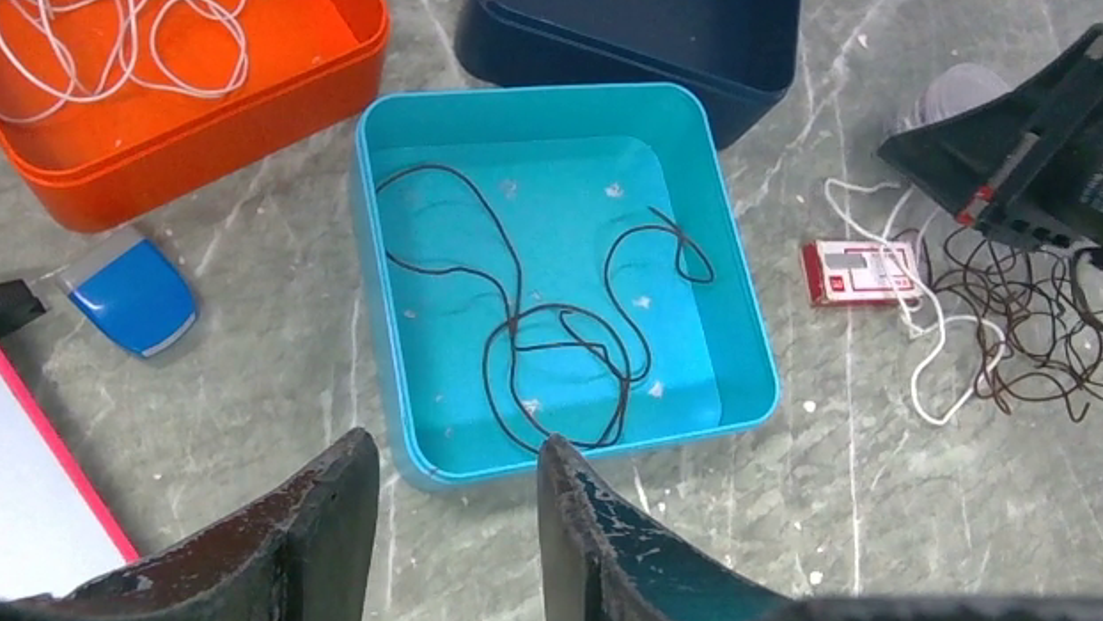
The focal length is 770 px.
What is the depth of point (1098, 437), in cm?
48.4
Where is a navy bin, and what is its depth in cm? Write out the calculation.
Position in the image: (607, 0)
Opposite edges: (458, 33), (797, 33)
Span in the image = 797 - 458 = 339 px
True span ~ 19.5 cm
Distance = focal length * true span / span in the image = 770 * 19.5 / 339 = 44.3 cm
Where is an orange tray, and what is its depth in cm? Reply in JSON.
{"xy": [132, 149], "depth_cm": 32.4}
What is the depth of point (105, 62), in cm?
38.5
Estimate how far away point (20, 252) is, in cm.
35.8
